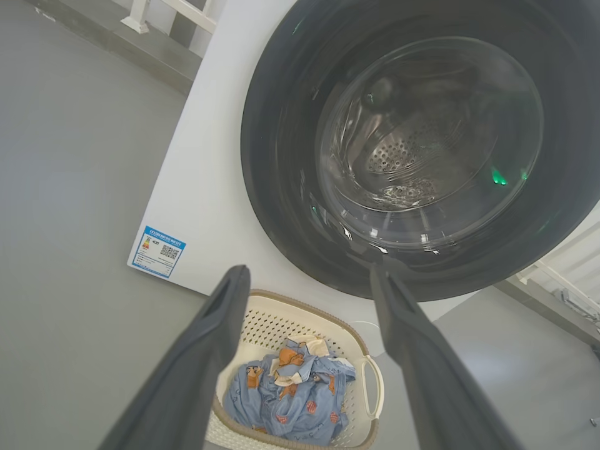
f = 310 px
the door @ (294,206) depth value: 42.2 cm
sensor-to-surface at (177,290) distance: 59.4 cm
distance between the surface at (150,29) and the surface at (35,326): 106.3 cm
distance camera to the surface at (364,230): 50.3 cm
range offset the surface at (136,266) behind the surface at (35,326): 10.7 cm
